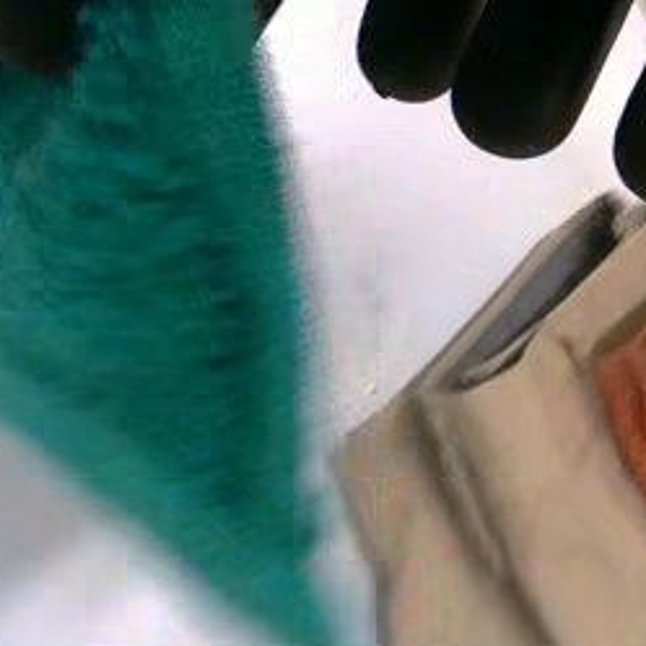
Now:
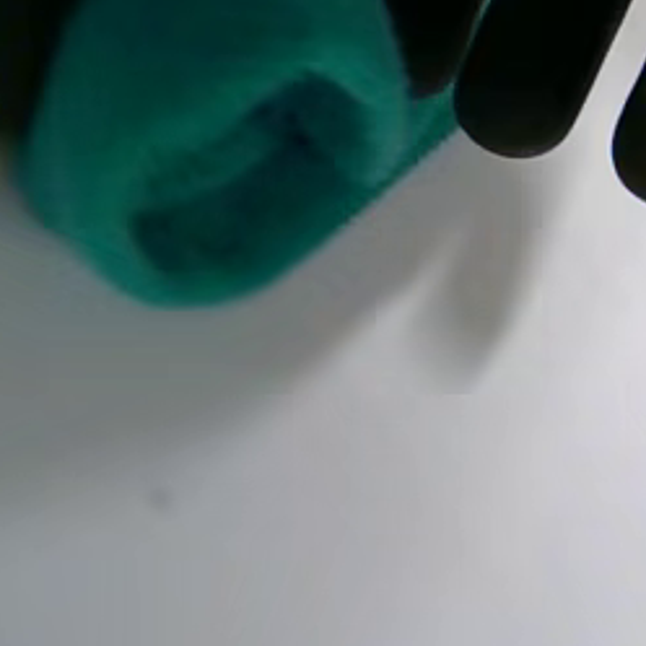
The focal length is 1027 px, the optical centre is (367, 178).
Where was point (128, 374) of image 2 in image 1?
out of view
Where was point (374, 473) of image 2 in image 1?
[45, 547]
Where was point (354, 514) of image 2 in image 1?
[28, 566]
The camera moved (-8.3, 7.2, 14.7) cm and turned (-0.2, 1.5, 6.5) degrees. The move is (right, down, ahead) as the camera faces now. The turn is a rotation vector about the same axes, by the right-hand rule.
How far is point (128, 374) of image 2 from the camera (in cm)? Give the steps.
Match in image 1: out of view, so can't triangulate
Estimated depth ≈ 11.0 cm
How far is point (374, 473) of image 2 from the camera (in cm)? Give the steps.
Match in image 1: (45, 547)
Lens distortion: small
With the camera's turn undone = (45, 547) rotated by (0.2, -1.5, -6.5) degrees = (60, 582)
Disparity in x = 60 - 374 = -314 px
Pixels from centre = 60 - 367 = -307 px
Depth = (focal length · move right - pixels from centre · move ahead) / disparity = (1027 · (-8.3) - (-307) · 14.7) / (-314) = (-8524.1 - (-4512.9)) / (-314) = -4011.2 / (-314) = 12.8 cm
